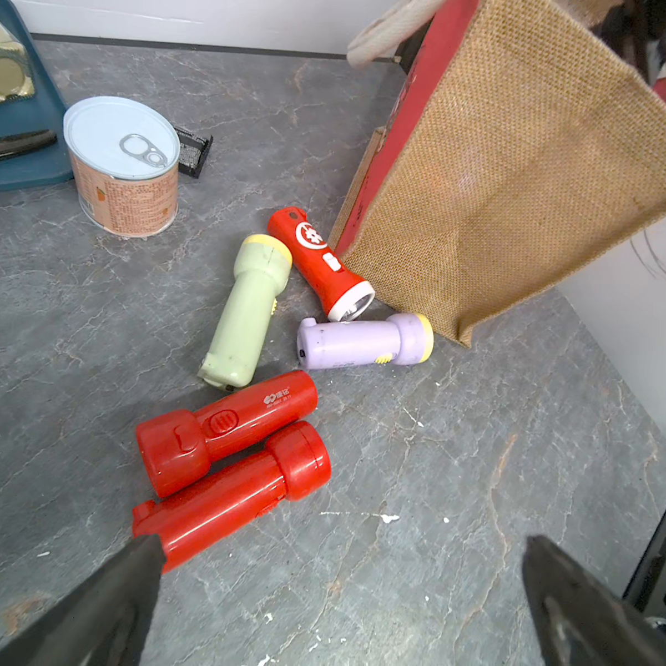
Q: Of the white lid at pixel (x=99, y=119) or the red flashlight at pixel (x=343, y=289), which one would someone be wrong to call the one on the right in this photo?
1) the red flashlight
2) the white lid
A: 2
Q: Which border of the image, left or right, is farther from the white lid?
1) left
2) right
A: 2
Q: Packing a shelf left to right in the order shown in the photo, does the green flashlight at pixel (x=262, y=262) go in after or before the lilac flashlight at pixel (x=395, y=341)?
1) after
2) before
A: 2
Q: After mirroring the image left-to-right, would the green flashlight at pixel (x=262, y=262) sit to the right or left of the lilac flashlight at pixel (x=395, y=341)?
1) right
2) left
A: 1
